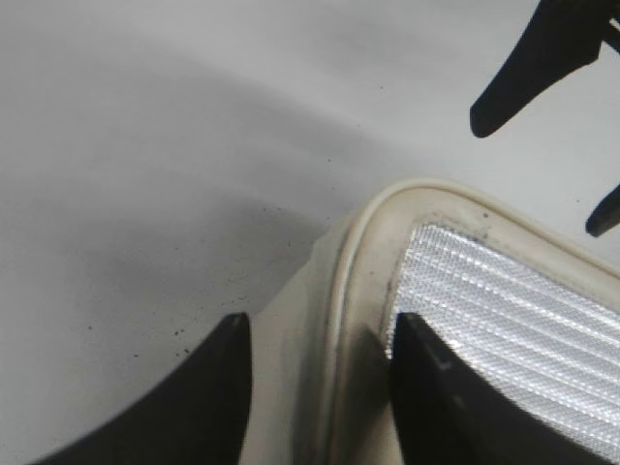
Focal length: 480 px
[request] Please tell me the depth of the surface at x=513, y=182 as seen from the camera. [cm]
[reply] 31.7 cm
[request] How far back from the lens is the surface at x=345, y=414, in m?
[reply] 0.120 m
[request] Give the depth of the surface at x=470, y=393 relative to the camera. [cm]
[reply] 8.1 cm
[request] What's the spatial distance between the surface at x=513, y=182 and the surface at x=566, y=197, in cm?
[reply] 3.9 cm
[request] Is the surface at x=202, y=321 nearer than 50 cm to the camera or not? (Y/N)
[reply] Y
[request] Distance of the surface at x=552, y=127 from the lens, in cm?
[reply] 34.6 cm
